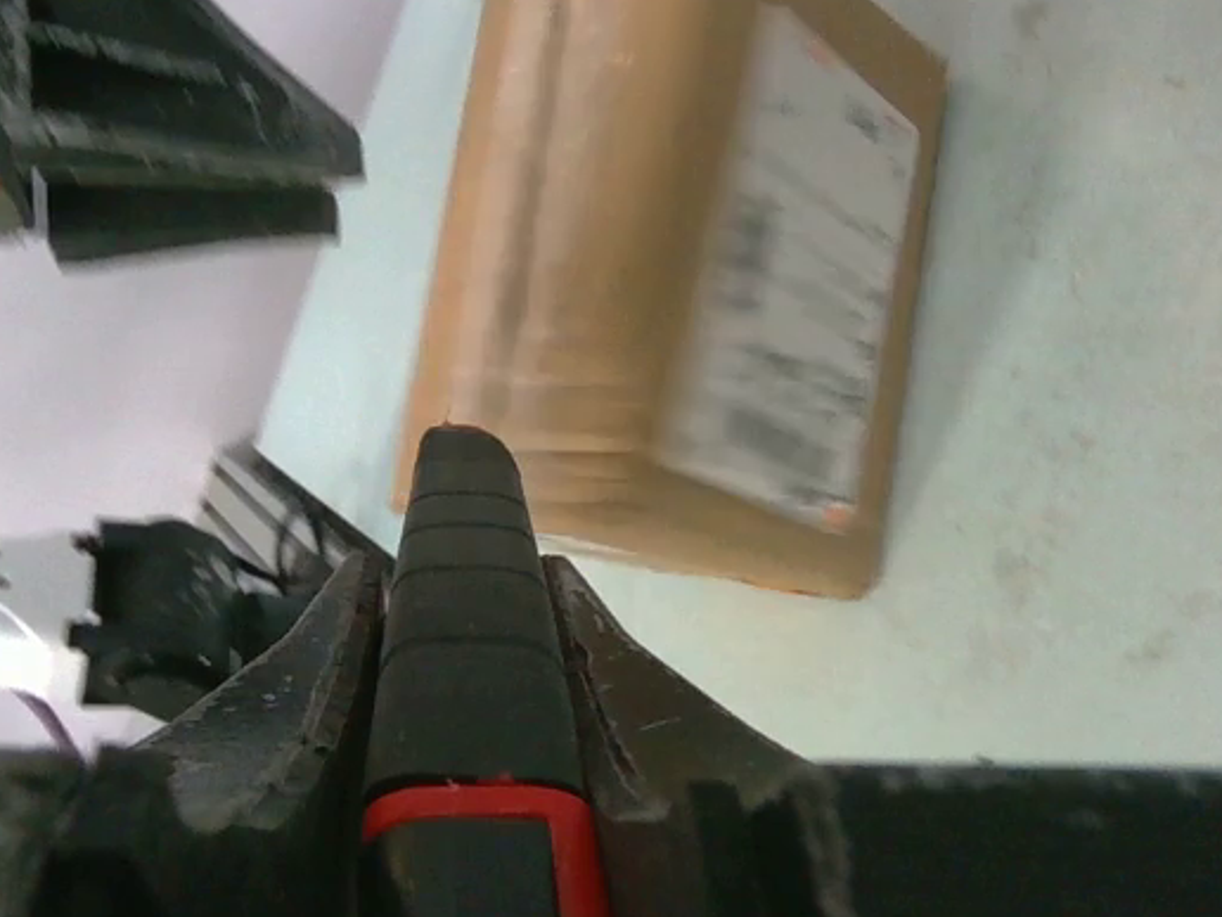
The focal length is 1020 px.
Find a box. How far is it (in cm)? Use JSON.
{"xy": [704, 103], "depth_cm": 26.1}
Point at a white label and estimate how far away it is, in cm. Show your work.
Pixel: (773, 396)
Edges: (752, 500), (851, 70)
Span in pixels = √((851 - 752)² + (500 - 70)²) = 441 px
Real span ≈ 12.3 cm
Depth = focal length × real span / span in pixels = 1020 × 12.3 / 441 = 28.4 cm
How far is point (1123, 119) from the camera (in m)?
0.276
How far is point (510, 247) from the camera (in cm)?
28.9
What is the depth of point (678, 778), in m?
0.074
